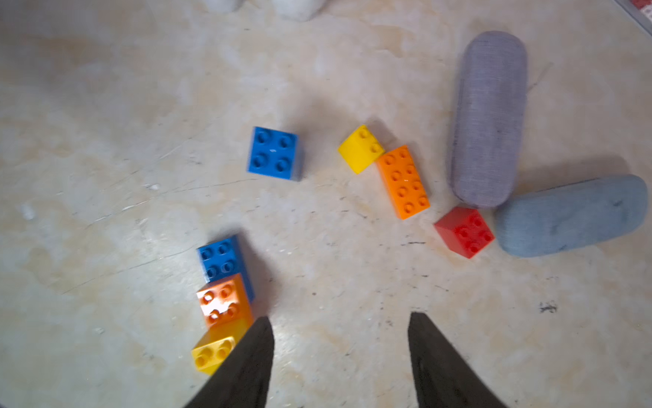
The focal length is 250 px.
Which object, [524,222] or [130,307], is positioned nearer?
[524,222]

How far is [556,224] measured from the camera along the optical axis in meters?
0.237

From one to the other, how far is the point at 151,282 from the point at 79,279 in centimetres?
6.8

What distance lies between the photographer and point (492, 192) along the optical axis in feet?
0.767

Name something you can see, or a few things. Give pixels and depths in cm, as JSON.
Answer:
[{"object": "red brick", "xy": [465, 231], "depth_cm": 23.0}, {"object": "orange brick", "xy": [403, 181], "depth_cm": 24.6}, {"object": "yellow brick", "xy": [360, 148], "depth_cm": 23.3}]

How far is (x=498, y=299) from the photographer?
0.274m

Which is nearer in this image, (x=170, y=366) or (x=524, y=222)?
(x=524, y=222)

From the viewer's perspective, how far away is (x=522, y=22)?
10.38 inches

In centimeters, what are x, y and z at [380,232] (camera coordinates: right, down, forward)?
(6.0, 2.8, 26.7)

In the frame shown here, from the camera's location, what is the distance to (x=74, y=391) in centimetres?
26.6

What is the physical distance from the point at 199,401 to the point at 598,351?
0.427 m

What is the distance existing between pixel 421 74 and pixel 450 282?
0.214 metres

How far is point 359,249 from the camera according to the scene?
0.877 ft

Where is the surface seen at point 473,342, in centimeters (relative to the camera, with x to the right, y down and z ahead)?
(16.5, 14.3, 27.6)

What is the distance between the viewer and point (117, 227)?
0.260 m

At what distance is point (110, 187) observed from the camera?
25.8 centimetres

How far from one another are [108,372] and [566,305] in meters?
0.495
